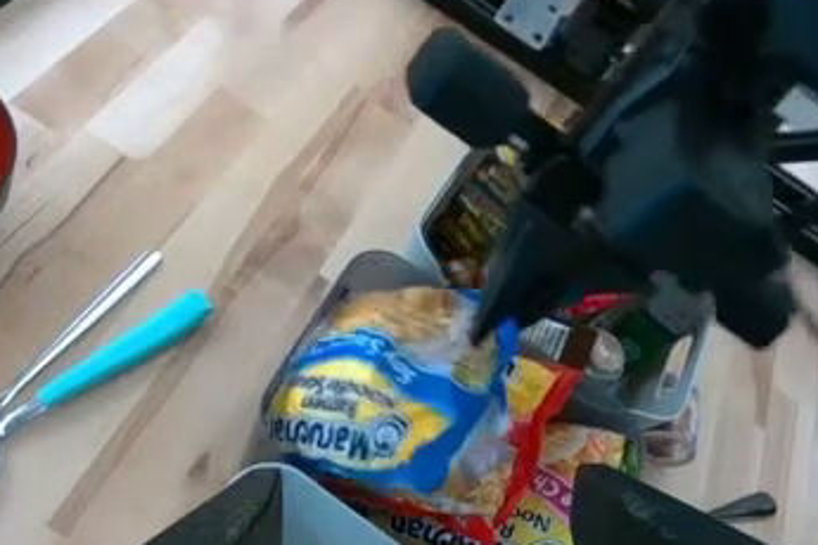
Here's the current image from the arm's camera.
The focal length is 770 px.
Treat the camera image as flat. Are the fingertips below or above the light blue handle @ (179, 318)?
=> below
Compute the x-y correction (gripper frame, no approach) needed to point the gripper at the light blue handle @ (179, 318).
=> left 4.5 in, down 2.7 in
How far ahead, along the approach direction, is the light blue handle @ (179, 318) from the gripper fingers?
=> 12.6 in
